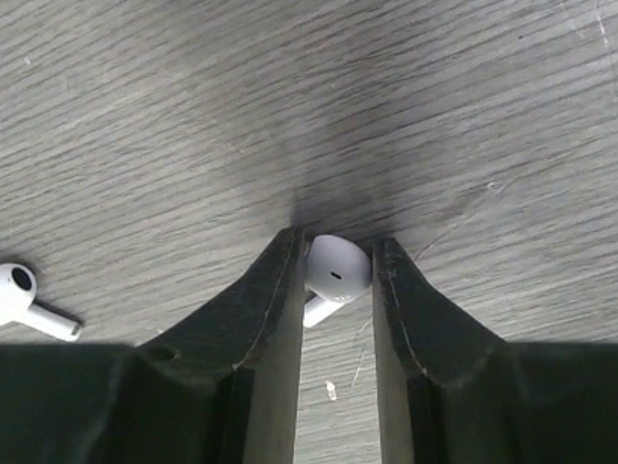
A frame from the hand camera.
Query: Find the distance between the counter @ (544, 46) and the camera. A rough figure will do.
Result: 114 millimetres
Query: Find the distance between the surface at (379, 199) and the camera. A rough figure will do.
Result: 141 millimetres
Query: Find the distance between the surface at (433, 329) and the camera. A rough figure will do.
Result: 86 millimetres
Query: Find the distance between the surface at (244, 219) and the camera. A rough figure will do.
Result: 151 millimetres
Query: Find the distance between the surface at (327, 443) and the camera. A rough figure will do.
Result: 199 millimetres
